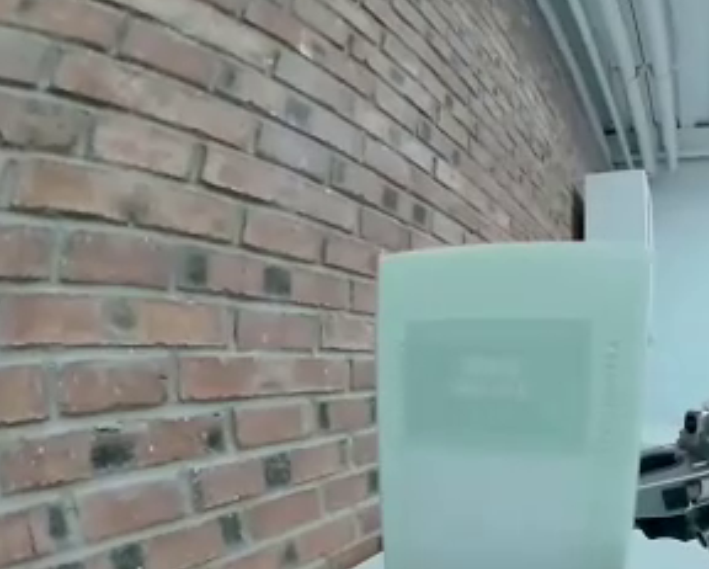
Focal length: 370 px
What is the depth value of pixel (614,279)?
I'd say 5.9 cm.
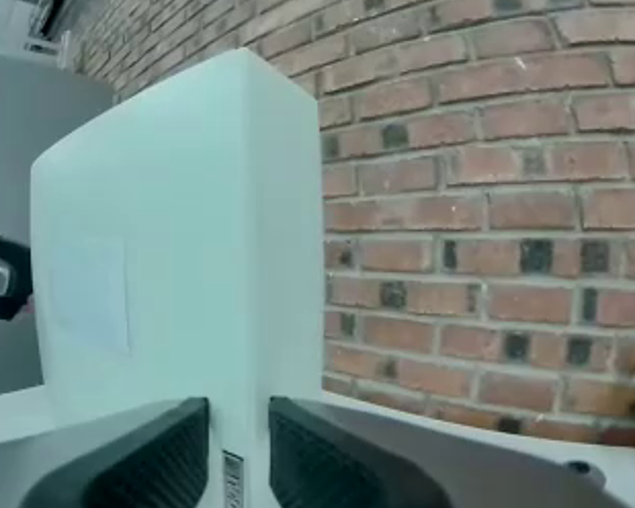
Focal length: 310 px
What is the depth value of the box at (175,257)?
I'd say 10.8 cm.
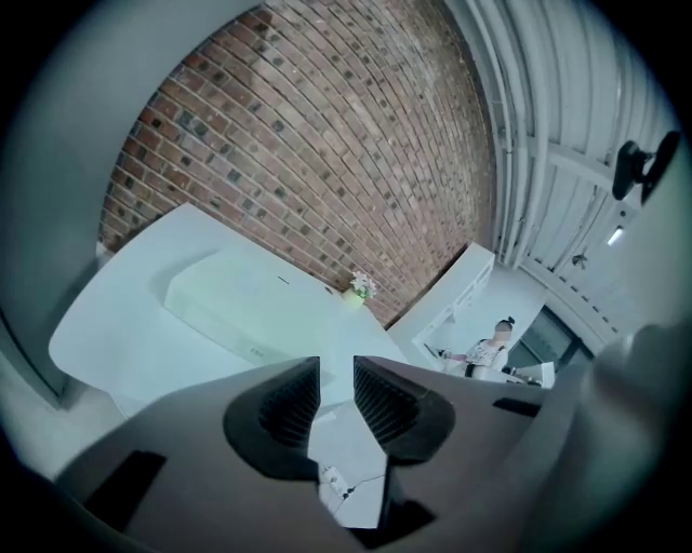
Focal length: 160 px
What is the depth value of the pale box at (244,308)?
I'd say 25.8 cm.
